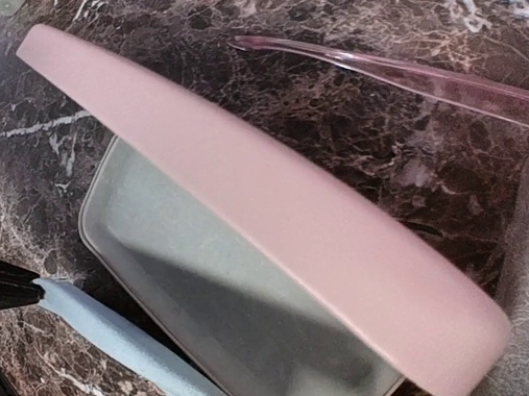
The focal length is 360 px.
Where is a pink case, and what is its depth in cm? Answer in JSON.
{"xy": [381, 279], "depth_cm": 4.1}
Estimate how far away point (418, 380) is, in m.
0.04
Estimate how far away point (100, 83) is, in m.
0.07
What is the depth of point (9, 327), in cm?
25.3
